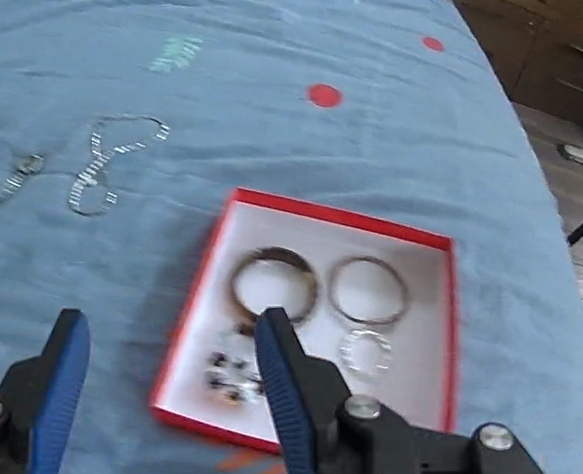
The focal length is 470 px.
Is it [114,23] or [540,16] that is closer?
[114,23]

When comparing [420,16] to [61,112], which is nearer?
[61,112]

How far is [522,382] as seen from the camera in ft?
1.218

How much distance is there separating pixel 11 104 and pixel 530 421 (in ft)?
2.069

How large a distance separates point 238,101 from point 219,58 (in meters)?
0.099

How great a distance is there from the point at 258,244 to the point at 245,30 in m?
0.384

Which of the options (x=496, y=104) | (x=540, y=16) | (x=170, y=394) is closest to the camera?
(x=170, y=394)

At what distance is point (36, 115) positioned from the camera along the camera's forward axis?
45.3 centimetres

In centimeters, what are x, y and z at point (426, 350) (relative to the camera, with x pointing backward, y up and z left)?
(-37.6, -9.4, -11.7)

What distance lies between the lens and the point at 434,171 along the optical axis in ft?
1.678

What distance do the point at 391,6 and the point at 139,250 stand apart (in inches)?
27.58

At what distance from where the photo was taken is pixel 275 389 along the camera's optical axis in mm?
100

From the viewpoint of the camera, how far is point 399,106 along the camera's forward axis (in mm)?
586

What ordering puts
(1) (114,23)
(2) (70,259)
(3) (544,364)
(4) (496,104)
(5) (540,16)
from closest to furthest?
(2) (70,259), (3) (544,364), (1) (114,23), (4) (496,104), (5) (540,16)

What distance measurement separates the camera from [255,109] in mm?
527

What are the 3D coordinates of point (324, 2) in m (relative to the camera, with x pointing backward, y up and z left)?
(-0.747, 0.401, -0.075)

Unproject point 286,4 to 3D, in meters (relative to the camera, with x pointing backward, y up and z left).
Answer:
(-0.716, 0.383, -0.008)

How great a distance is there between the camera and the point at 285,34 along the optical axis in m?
0.651

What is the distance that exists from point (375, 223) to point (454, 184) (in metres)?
0.153

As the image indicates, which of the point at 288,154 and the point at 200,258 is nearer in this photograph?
the point at 200,258

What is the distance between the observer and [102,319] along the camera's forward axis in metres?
0.333

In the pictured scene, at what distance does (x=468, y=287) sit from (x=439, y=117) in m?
0.265

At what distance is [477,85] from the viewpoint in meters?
0.695
